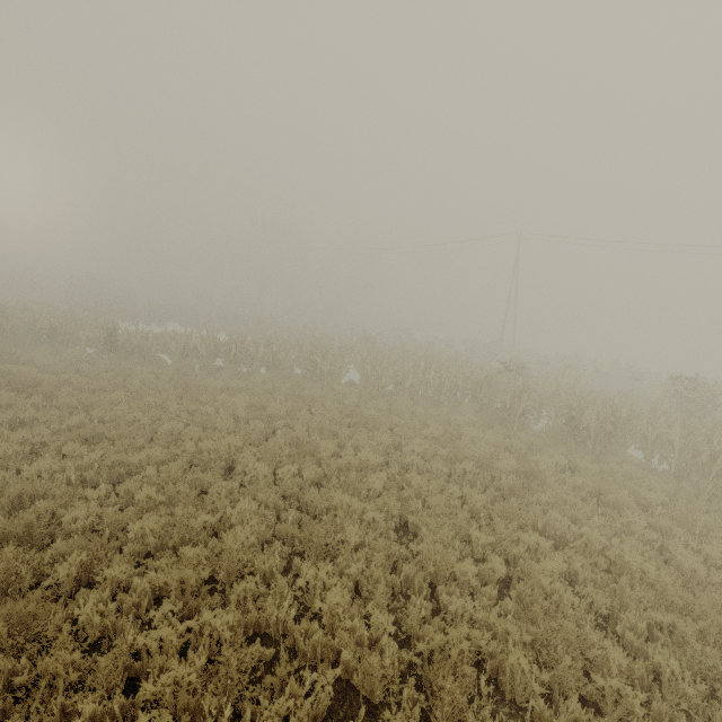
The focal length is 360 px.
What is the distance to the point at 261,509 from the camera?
23.2 feet

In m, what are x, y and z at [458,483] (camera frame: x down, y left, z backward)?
(3.14, -2.50, -9.25)

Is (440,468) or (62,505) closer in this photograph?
(62,505)

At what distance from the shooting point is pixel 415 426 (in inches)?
490

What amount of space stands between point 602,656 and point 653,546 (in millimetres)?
3946

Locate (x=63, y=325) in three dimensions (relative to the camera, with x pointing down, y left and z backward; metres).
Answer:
(-2.02, 16.89, -20.52)

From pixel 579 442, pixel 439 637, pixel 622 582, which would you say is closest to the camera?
pixel 439 637

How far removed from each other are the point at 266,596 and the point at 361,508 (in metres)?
2.70

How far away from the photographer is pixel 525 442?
462 inches

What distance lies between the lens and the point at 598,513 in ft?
28.1

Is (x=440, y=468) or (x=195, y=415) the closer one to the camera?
(x=440, y=468)

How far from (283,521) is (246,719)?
3.59 metres

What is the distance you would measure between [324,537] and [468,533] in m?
2.75

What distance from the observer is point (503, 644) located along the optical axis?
4.77 meters

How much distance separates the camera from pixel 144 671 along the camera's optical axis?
4.04m

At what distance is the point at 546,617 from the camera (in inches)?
193

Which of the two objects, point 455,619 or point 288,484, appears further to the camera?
point 288,484

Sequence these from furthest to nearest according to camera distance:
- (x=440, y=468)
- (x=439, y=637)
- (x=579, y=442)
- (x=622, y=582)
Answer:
(x=579, y=442) > (x=440, y=468) > (x=622, y=582) > (x=439, y=637)

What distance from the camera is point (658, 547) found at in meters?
7.39

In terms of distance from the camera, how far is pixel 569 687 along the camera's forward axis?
14.3ft

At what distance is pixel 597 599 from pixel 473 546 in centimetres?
199

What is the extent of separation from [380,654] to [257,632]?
1649 mm

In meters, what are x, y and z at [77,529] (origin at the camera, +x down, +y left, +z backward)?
(2.82, 4.74, -6.04)
